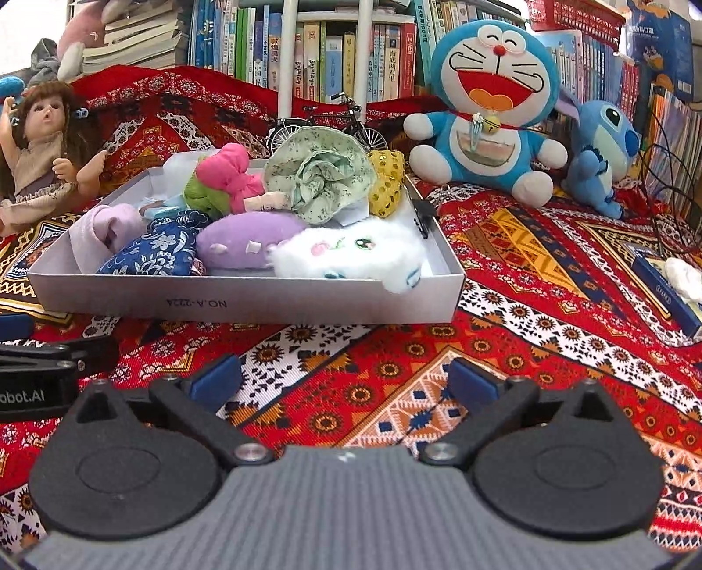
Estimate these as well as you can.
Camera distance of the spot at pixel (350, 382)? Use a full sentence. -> The spot at pixel (350, 382) appears at a camera distance of 15.2 cm.
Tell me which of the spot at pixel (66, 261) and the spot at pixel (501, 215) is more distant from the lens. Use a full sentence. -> Between the spot at pixel (501, 215) and the spot at pixel (66, 261), the one that lies farther from the camera is the spot at pixel (501, 215).
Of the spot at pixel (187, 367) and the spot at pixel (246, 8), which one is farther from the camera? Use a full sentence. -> In terms of distance to the camera, between the spot at pixel (246, 8) and the spot at pixel (187, 367) the larger belongs to the spot at pixel (246, 8).
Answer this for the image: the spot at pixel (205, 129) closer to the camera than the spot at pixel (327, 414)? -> No
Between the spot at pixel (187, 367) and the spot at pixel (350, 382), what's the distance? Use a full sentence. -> Measured in 3D, the distance from the spot at pixel (187, 367) to the spot at pixel (350, 382) is 8.5 cm.
